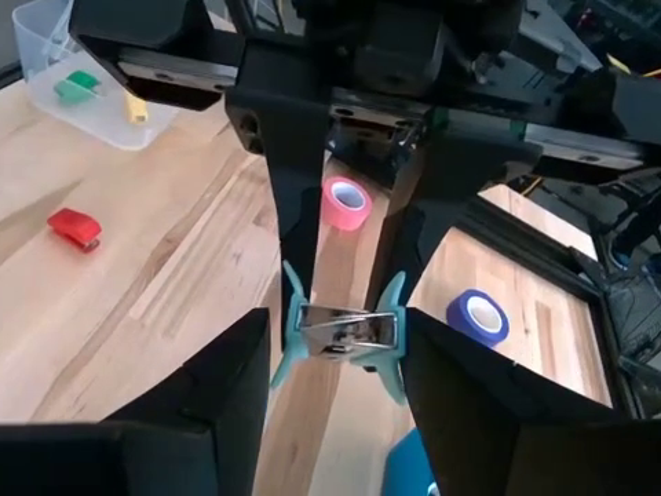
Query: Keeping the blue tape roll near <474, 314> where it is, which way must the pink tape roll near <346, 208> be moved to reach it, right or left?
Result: Right
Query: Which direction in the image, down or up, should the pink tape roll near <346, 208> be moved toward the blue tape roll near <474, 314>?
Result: Down
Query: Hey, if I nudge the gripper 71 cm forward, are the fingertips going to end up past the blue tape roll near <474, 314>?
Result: Yes
